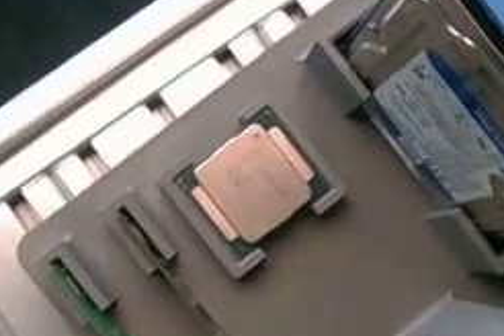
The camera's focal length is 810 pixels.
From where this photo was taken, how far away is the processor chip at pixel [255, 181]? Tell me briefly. In camera coordinates, the processor chip at pixel [255, 181] has a depth of 36.1 centimetres.
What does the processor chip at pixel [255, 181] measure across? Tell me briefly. Side to side, the width of the processor chip at pixel [255, 181] is about 4.9 centimetres.
